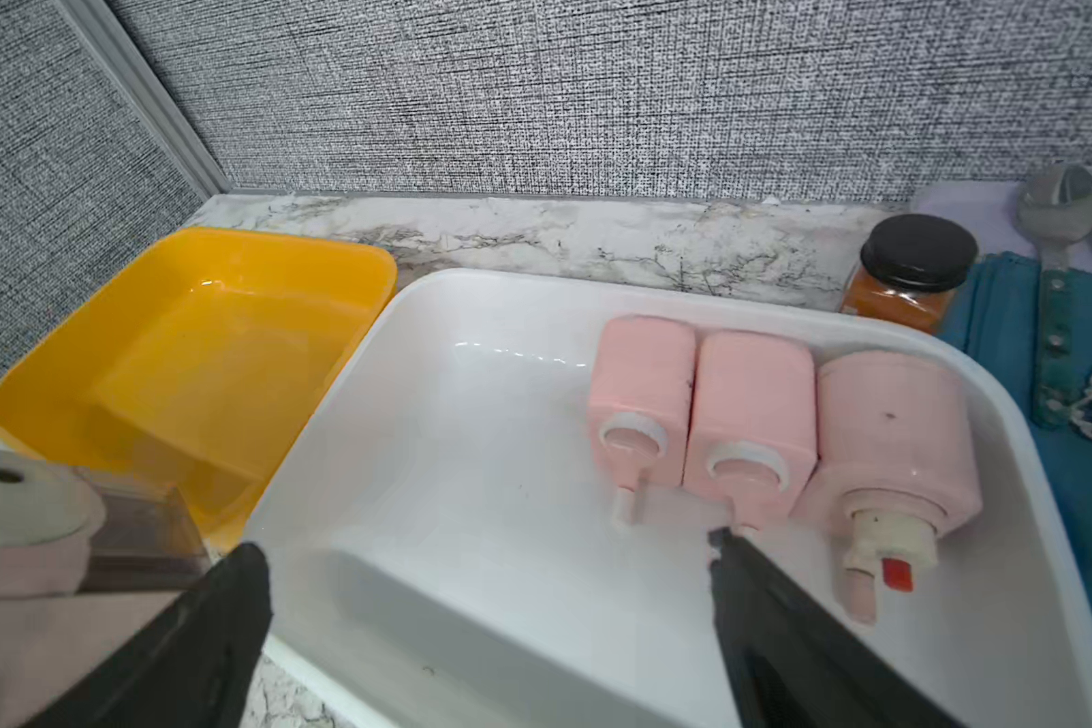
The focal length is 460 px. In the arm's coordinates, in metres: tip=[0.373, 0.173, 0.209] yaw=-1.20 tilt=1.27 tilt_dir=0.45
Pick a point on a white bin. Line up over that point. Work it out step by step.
White bin: at (473, 411)
Where the gripper would land: (583, 716)
Gap right in the picture ≈ -0.062 m
Gap up in the picture ≈ 0.177 m
Picture right, in the arm's axes = (cos(yaw), sin(yaw)) = (cos(-1.20), sin(-1.20)) = (0.362, -0.932)
Picture up, in the arm's axes = (-sin(yaw), cos(yaw)) = (0.932, 0.362)
Move = gap right · picture right + gap up · picture up = -0.062 · (0.362, -0.932) + 0.177 · (0.932, 0.362) = (0.143, 0.122) m
Goal = tip + move = (0.373, 0.173) + (0.143, 0.122) = (0.516, 0.295) m
Distance to move = √(0.143² + 0.122²) = 0.188 m
Lined up before the move (within 0.02 m)? 0.188 ≥ 0.02, so no
